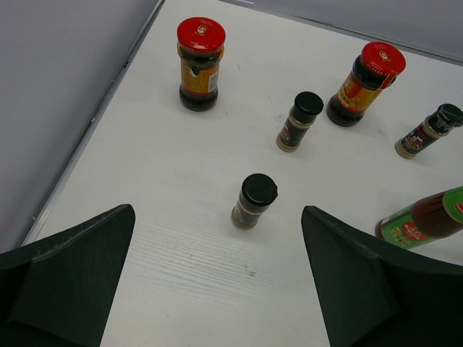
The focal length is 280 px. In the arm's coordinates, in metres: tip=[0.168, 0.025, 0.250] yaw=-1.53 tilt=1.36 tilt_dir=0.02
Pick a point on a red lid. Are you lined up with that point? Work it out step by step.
Red lid: pixel (200, 34)
Where the gripper would land if lowered straight down: (200, 276)
Error right in the image ≈ -0.022 m
Error up in the image ≈ 0.291 m
Image right, in the arm's axes = (cos(yaw), sin(yaw)) = (cos(-1.53), sin(-1.53)) = (0.041, -0.999)
Image up, in the arm's axes = (-sin(yaw), cos(yaw)) = (0.999, 0.041)
Move = error right × image right + error up × image up = -0.022 × (0.041, -0.999) + 0.291 × (0.999, 0.041) = (0.290, 0.034) m
New position = tip + move = (0.168, 0.025) + (0.290, 0.034) = (0.458, 0.059) m
Distance to move = √(0.290² + 0.034²) = 0.292 m
Lined up (within 0.02 m)? 0.292 ≥ 0.02, so no
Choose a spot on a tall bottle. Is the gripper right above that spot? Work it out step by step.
Tall bottle: pixel (432, 218)
Where the gripper would land if lowered straight down: (200, 276)
Error right in the image ≈ 0.266 m
Error up in the image ≈ 0.056 m
Image right, in the arm's axes = (cos(yaw), sin(yaw)) = (cos(-1.53), sin(-1.53)) = (0.041, -0.999)
Image up, in the arm's axes = (-sin(yaw), cos(yaw)) = (0.999, 0.041)
Move = error right × image right + error up × image up = 0.266 × (0.041, -0.999) + 0.056 × (0.999, 0.041) = (0.067, -0.263) m
New position = tip + move = (0.168, 0.025) + (0.067, -0.263) = (0.235, -0.238) m
Distance to move = √(0.067² + (-0.263)²) = 0.271 m
Lined up (within 0.02 m)? 0.271 ≥ 0.02, so no
